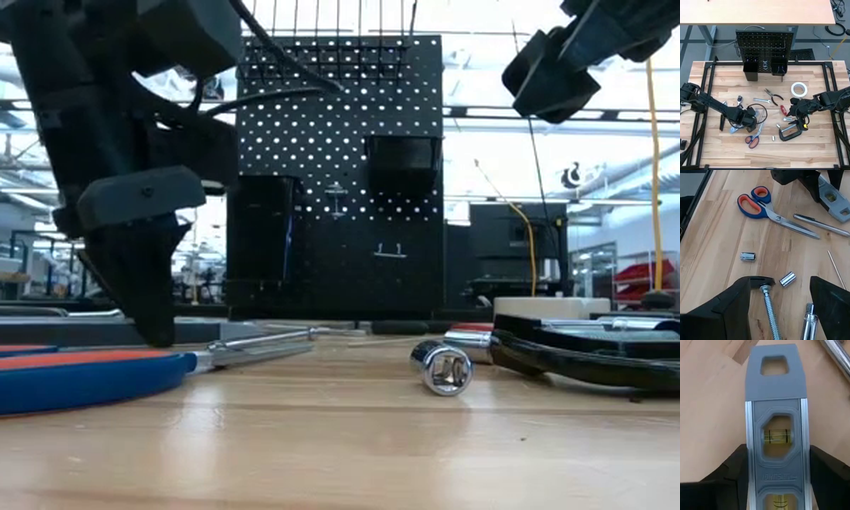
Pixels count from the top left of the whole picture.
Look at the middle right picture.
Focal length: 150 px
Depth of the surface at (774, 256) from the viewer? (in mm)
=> 288
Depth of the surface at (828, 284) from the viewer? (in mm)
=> 90
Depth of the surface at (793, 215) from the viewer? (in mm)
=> 314
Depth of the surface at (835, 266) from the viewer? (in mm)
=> 260
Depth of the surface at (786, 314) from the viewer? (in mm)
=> 242
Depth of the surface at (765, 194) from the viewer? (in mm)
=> 353
